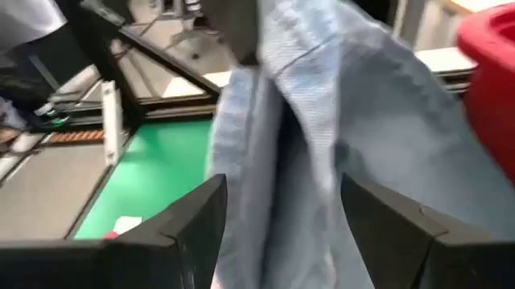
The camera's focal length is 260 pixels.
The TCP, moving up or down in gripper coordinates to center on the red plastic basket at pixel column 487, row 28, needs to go 0.071 m up.
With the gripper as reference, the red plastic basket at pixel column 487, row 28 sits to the right.
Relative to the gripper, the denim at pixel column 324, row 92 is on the right.
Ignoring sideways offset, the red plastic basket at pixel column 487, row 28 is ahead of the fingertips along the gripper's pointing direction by 0.135 m.
